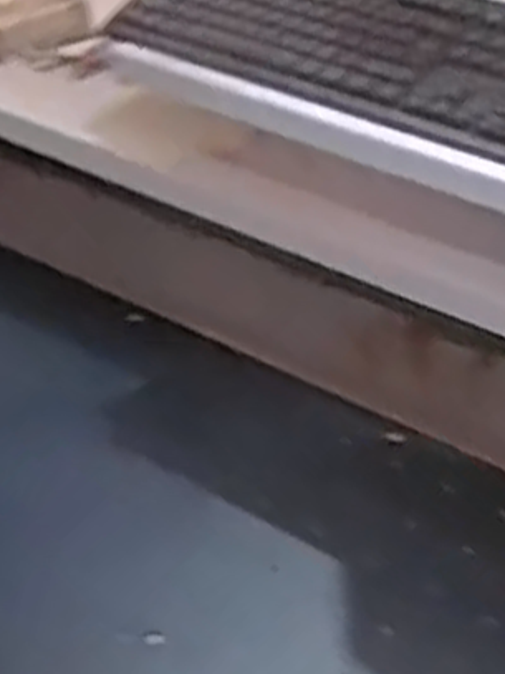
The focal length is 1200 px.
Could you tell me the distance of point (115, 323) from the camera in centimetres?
112.1

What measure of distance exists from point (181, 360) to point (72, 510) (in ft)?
0.77

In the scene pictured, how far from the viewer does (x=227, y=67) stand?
916 millimetres

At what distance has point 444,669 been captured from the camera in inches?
29.76

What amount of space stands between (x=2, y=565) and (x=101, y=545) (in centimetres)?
7.2

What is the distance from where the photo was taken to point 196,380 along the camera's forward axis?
1044 millimetres

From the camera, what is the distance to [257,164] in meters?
1.02

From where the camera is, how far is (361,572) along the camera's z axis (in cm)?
84.3

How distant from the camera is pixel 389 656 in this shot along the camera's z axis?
0.77 m

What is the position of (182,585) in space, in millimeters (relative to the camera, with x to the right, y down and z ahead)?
(-49, 174, 831)

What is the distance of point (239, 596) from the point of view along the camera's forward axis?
0.82 m

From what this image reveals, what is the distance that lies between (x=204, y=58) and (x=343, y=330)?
491mm

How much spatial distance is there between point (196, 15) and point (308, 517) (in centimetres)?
39.8

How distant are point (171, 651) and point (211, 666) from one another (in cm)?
3.0

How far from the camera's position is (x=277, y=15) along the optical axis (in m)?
0.95

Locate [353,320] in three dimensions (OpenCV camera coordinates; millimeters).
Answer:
(113, -18, 1348)

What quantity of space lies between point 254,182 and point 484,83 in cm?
23.5

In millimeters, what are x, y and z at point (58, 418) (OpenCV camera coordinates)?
(-153, 65, 962)
